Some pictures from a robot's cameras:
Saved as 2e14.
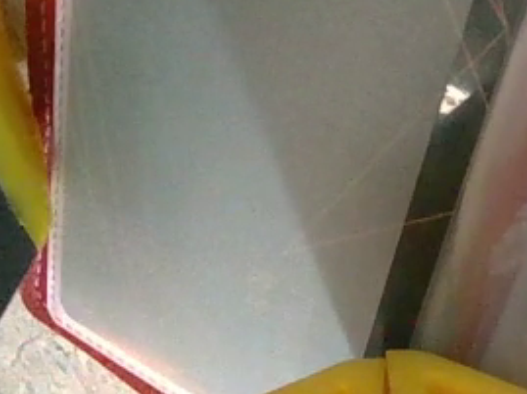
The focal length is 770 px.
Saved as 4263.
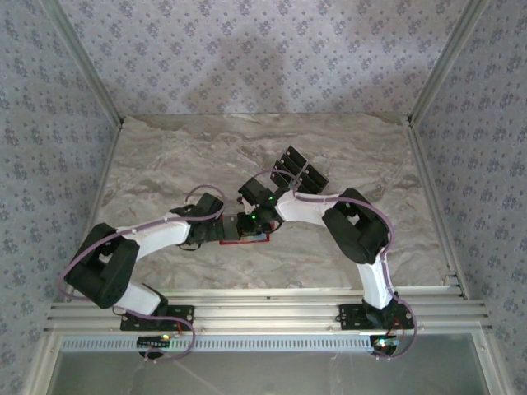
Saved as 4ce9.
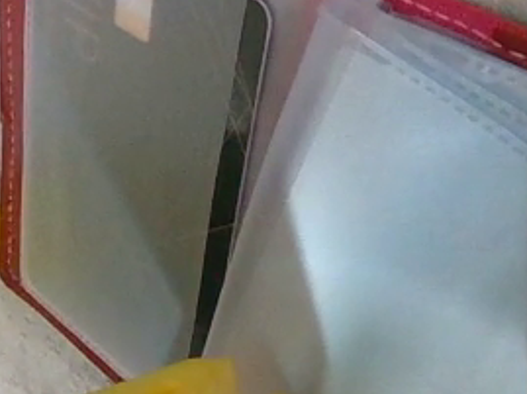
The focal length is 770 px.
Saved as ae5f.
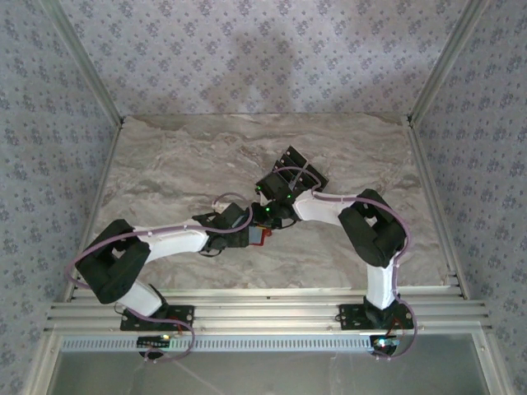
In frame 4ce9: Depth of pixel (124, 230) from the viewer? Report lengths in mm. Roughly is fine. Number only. 149
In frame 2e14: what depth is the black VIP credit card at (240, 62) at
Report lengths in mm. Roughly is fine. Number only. 97
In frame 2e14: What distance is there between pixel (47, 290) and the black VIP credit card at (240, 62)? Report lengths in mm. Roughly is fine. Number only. 62
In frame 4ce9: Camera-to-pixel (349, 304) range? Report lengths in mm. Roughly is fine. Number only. 116
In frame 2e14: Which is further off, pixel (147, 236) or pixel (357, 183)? pixel (147, 236)
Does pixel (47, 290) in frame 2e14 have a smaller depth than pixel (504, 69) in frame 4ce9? No
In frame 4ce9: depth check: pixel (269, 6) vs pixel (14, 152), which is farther pixel (14, 152)
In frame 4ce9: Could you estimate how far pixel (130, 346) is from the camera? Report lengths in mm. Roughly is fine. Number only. 161
